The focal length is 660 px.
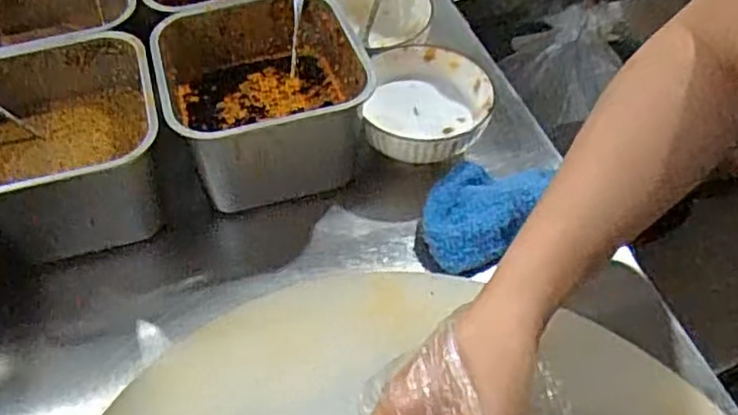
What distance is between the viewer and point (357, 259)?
0.538 m

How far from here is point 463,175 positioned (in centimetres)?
55.0

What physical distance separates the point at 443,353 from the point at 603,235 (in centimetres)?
11.1

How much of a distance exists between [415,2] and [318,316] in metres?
0.341

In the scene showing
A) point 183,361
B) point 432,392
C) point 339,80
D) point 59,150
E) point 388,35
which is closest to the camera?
point 432,392

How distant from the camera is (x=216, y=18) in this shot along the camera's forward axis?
54.4 cm

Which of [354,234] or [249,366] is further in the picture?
[354,234]

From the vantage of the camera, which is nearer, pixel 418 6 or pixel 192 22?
pixel 192 22

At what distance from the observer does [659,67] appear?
41.2 centimetres

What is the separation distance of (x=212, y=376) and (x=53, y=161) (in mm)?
217

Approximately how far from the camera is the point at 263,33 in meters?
0.572

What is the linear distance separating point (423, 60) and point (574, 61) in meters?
0.302

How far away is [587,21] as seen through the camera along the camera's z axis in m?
0.813

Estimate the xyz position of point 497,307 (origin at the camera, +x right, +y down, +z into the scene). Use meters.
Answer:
(0.066, 0.053, 0.370)

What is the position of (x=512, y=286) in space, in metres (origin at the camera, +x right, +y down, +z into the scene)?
(0.075, 0.042, 0.375)

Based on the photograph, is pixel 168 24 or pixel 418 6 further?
pixel 418 6

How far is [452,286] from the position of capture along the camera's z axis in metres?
0.505

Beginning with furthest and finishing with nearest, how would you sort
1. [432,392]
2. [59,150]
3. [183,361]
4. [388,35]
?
1. [388,35]
2. [59,150]
3. [183,361]
4. [432,392]

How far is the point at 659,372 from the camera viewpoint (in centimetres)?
47.0

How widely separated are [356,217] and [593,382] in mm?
206

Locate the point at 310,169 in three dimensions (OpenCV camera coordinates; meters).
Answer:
(-0.051, -0.032, 0.548)

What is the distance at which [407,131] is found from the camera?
1.872ft

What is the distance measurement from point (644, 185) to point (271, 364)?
0.263 m
